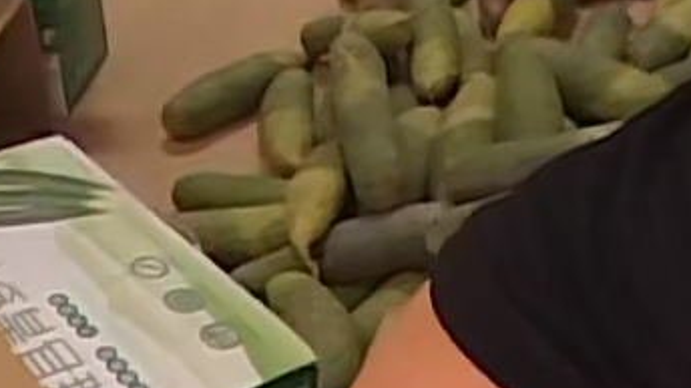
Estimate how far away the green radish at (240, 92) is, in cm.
134.2
